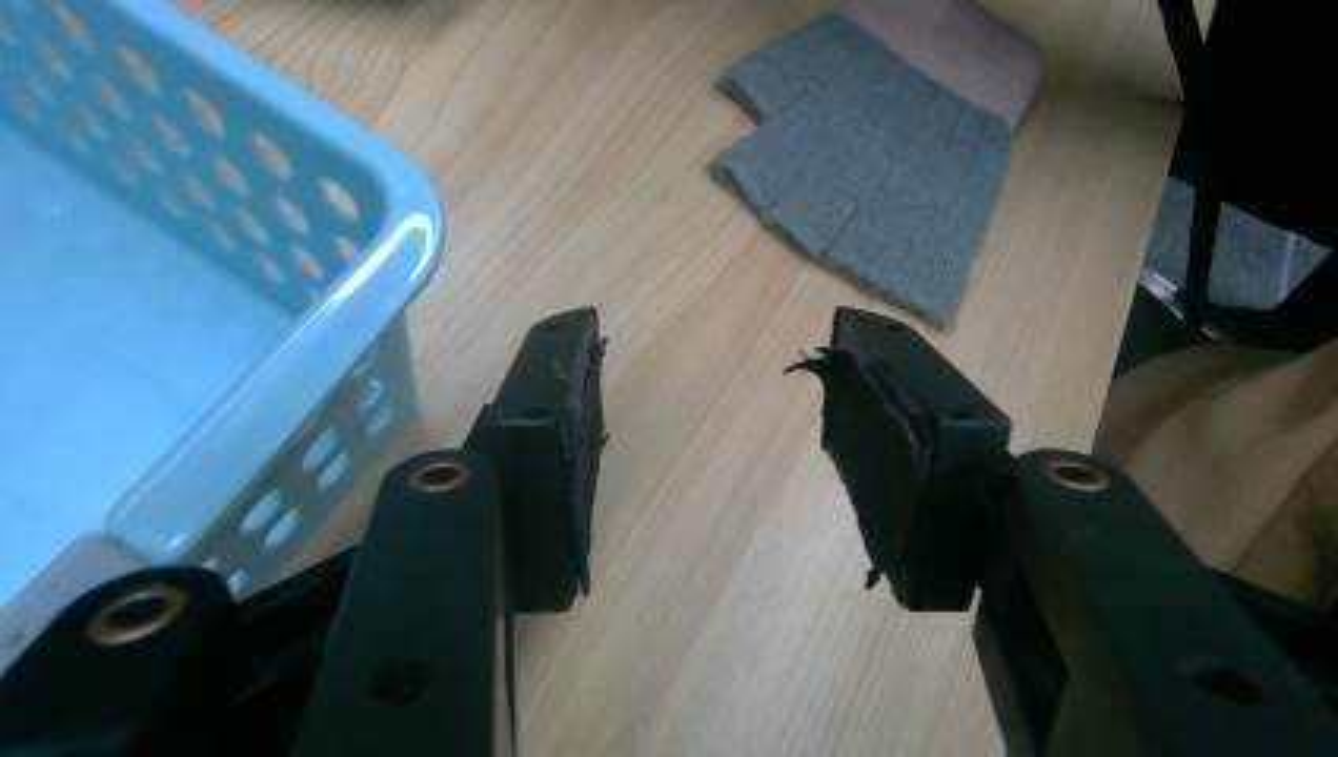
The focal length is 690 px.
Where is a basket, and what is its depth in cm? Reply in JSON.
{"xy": [225, 231], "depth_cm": 16.0}
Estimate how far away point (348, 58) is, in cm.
22.4
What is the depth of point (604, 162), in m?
0.228
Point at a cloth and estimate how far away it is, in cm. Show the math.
Location: (866, 171)
Edge pixels: (720, 83), (999, 185)
Span in the image = sqrt((999 - 720)^2 + (185 - 83)^2) = 297 px
Physical span: about 11.1 cm
Distance from the camera = focal length * physical span / span in the image = 690 * 11.1 / 297 = 25.8 cm
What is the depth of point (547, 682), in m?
0.157
